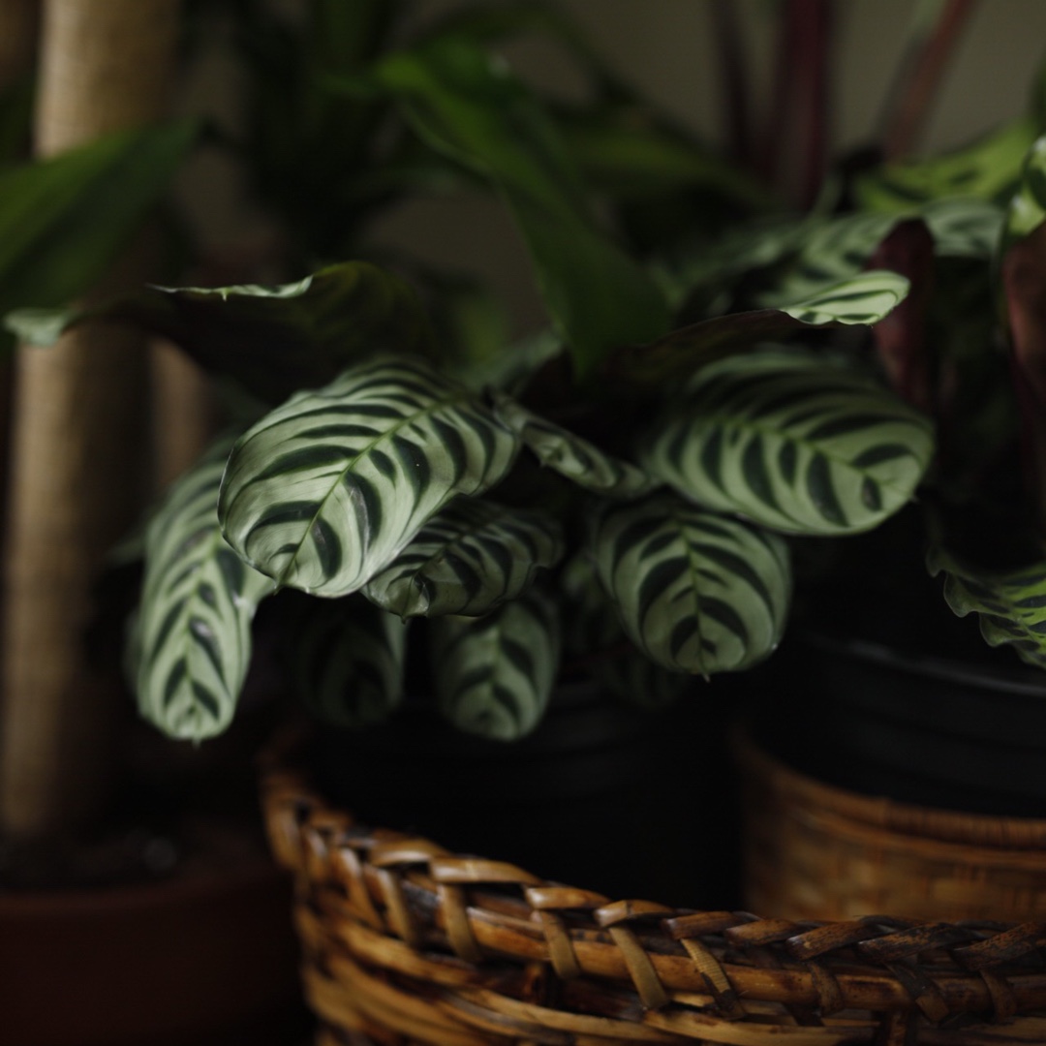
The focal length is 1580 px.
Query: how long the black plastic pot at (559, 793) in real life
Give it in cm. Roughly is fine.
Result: About 15 centimeters
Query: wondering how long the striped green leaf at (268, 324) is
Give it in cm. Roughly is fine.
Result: About 13 centimeters
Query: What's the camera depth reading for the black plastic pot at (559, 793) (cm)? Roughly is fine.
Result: About 53 centimeters
